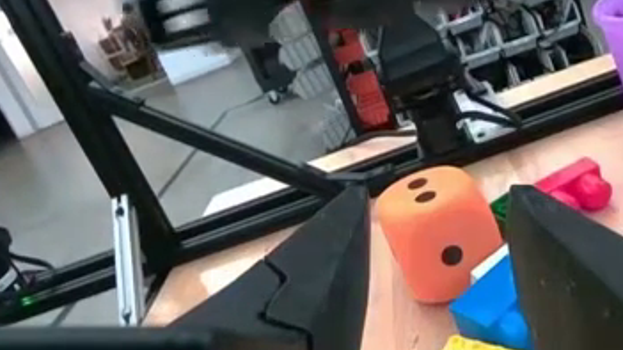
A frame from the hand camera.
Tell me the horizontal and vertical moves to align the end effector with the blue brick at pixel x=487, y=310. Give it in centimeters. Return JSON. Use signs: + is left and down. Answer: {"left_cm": -6, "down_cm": 20}
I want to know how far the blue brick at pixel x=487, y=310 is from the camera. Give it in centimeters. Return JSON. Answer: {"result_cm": 38}
